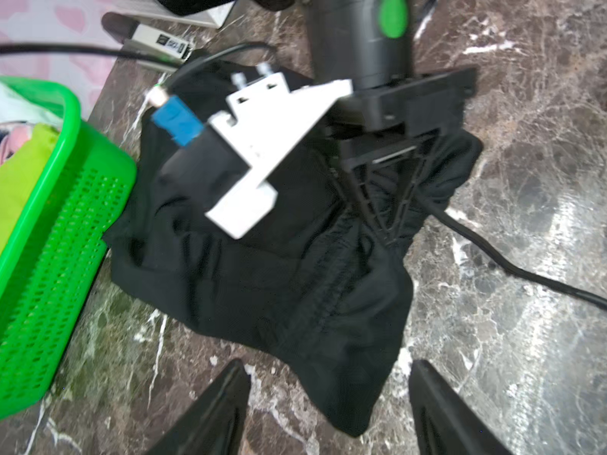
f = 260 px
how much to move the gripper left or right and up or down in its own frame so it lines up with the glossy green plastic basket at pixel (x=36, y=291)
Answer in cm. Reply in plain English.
The gripper should go 30.2 cm to the left and 8.4 cm down.

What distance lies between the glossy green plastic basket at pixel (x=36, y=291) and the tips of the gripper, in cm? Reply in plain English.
Distance is 34.4 cm.

